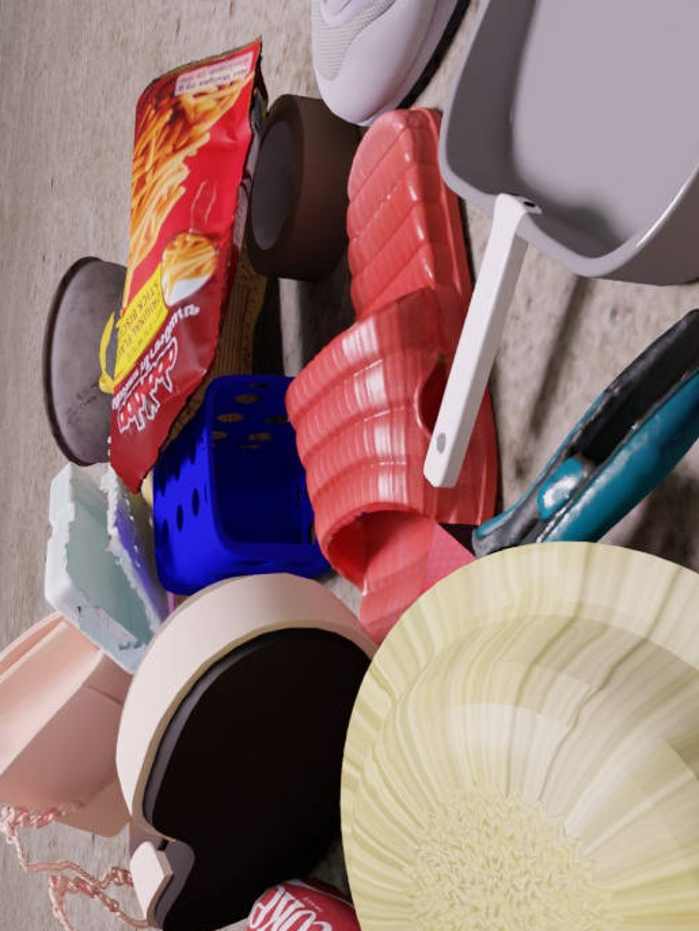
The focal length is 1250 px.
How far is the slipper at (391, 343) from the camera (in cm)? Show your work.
Edges: (360, 142), (428, 589)
Actual size parallel to the image plane ≈ 18.8 cm
Size in pixels = sqrt((428 - 360)^2 + (589 - 142)^2) = 452 px
Distance = focal length * actual size / size in pixels = 1250 * 18.8 / 452 = 52.0 cm
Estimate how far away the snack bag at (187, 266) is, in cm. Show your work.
Edges: (193, 63), (138, 488)
Actual size parallel to the image plane ≈ 21.3 cm
Size in pixels = sqrt((193 - 138)^2 + (488 - 63)^2) = 429 px
Distance = focal length * actual size / size in pixels = 1250 * 21.3 / 429 = 62.1 cm
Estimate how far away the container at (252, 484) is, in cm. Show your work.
Edges: (241, 374), (241, 575)
Actual size parallel to the image plane ≈ 9.9 cm
Size in pixels = 575 - 374 = 201 px
Distance = focal length * actual size / size in pixels = 1250 * 9.9 / 201 = 61.6 cm
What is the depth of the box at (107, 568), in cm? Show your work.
Edges: (111, 469), (99, 649)
Actual size parallel to the image plane ≈ 10.2 cm
Size in pixels = sqrt((111 - 99)^2 + (649 - 469)^2) = 180 px
Distance = focal length * actual size / size in pixels = 1250 * 10.2 / 180 = 70.8 cm
